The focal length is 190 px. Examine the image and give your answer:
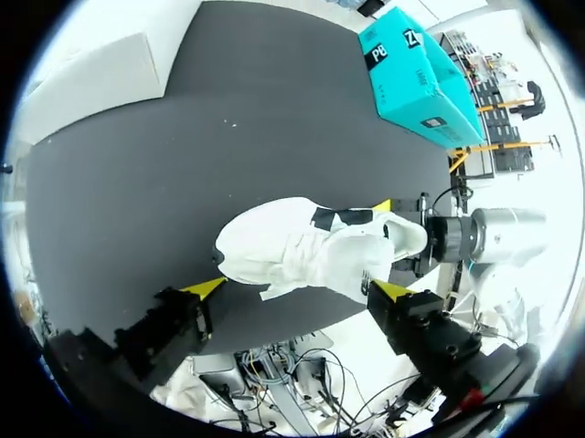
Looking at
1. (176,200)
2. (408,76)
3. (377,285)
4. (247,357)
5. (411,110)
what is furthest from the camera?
(247,357)

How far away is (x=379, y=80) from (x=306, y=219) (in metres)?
0.352

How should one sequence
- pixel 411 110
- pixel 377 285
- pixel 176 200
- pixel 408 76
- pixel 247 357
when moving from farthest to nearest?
pixel 247 357 → pixel 411 110 → pixel 408 76 → pixel 176 200 → pixel 377 285

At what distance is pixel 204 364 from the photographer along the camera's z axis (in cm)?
63.6

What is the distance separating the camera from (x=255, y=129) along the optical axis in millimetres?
250

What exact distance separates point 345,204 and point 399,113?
232 mm

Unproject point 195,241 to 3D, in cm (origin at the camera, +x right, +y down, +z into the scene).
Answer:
(-13.6, 3.7, 22.3)

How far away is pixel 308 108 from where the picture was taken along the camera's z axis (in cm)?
28.2

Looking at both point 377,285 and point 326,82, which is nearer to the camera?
point 377,285

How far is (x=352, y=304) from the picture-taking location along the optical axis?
33.6 cm

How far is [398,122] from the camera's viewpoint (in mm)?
367

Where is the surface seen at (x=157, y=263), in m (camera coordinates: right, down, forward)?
(-0.189, 0.068, 0.200)

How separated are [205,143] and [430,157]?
563mm

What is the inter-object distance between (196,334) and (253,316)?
21.4 cm

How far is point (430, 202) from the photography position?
0.275 meters

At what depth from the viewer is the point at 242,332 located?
25.0 cm

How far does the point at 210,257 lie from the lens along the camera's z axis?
0.232 m

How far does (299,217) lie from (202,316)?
163mm

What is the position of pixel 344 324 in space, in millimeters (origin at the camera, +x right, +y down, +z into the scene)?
(354, 879, 1302)

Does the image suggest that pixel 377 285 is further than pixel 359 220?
No

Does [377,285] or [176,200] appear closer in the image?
[377,285]

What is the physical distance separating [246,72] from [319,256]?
0.954 feet

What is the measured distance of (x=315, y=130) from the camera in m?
0.289
